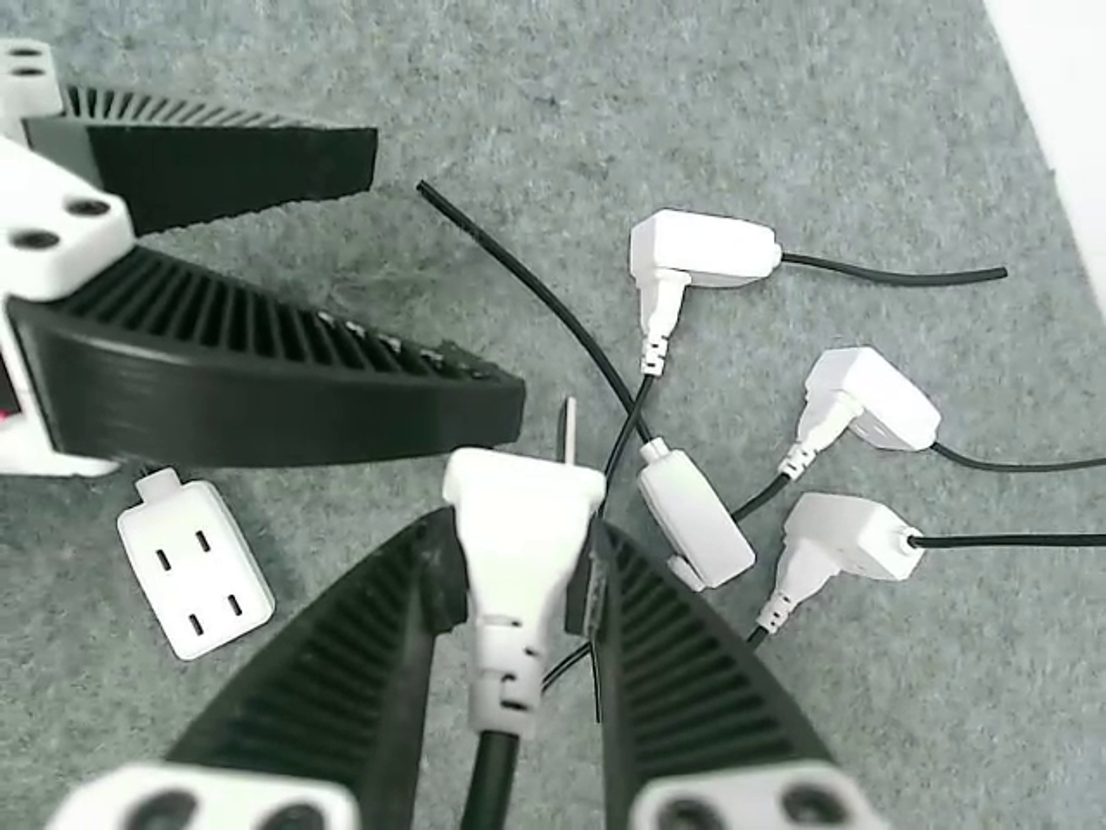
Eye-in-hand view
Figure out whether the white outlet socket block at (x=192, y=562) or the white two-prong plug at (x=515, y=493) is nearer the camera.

The white two-prong plug.

